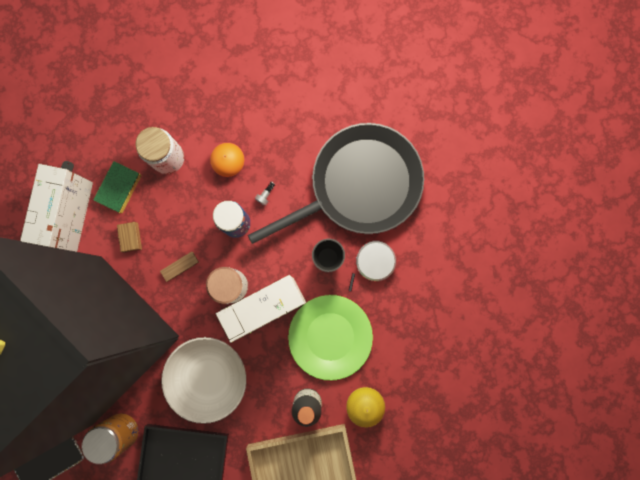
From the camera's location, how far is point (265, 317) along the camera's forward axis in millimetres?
1274

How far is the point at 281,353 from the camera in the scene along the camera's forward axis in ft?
4.843

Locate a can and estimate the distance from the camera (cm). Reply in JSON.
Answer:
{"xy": [375, 261], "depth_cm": 145.8}

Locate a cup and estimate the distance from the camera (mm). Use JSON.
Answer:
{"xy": [328, 255], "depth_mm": 1490}

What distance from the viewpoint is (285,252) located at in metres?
1.494

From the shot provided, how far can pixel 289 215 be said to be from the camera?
56.93 inches

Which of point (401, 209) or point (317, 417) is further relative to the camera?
point (401, 209)

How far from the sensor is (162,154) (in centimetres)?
136.9

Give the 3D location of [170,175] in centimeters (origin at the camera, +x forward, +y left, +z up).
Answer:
(150.9, 33.1, 14.3)

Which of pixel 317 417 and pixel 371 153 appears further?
pixel 371 153

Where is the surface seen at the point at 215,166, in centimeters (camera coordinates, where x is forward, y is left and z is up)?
(145.4, 22.3, 15.7)

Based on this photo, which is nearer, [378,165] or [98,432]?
[98,432]

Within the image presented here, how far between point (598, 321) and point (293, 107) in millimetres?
817

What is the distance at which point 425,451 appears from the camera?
4.786 feet

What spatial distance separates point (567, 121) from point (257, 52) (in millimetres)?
710

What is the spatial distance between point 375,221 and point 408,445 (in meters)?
0.487

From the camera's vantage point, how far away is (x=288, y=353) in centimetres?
147.6

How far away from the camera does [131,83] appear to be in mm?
1526

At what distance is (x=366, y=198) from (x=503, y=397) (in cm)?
52.2
